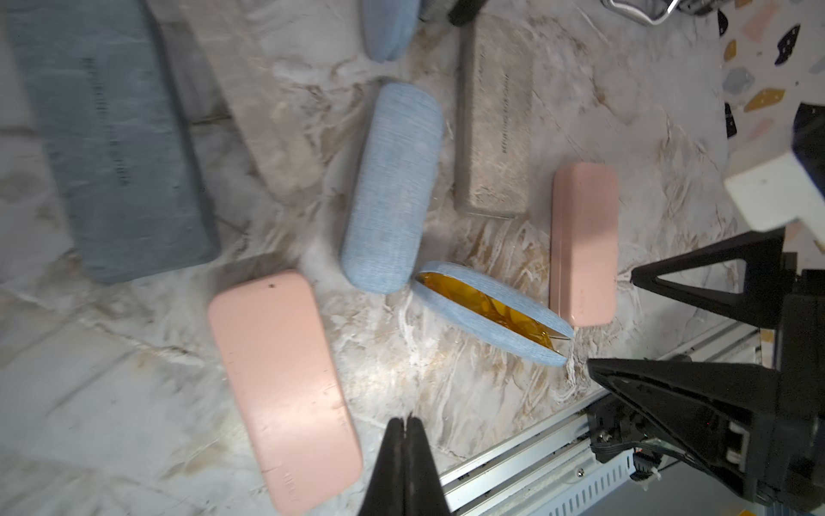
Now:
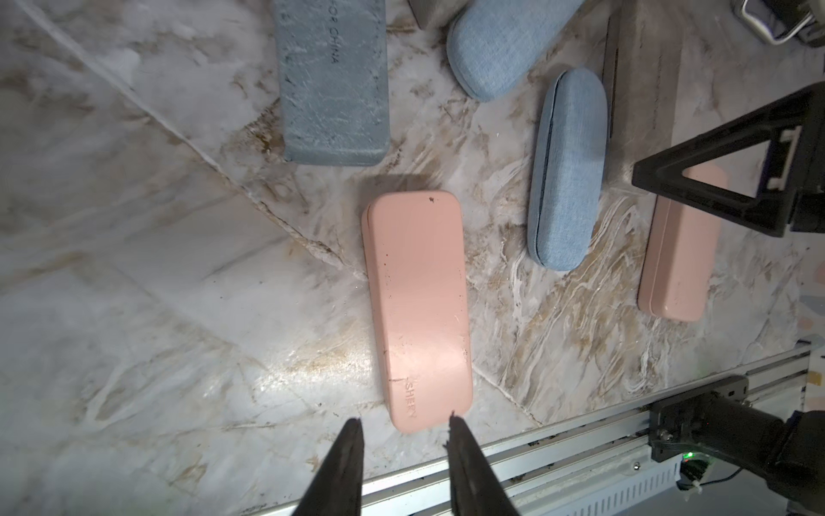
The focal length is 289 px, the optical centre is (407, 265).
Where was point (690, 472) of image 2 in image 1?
[649, 458]
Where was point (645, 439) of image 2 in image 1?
[587, 442]
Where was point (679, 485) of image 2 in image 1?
[636, 476]
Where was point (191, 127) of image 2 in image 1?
[1, 271]
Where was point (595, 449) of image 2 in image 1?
[533, 465]
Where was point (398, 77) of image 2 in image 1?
[229, 163]
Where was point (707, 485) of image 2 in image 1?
[665, 469]
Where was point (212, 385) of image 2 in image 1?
[79, 514]
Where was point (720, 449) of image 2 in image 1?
[663, 438]
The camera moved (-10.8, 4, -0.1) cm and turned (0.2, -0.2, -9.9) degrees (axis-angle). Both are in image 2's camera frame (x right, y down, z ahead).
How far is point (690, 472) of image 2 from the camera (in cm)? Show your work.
Same point in image 1: (649, 458)
Lens distortion: small, but non-square pixels can throw off triangulation
Estimated depth ≈ 38.8 cm
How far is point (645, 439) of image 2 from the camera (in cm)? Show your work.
Same point in image 1: (587, 442)
Lens distortion: small, but non-square pixels can throw off triangulation
Estimated depth ≈ 35.2 cm
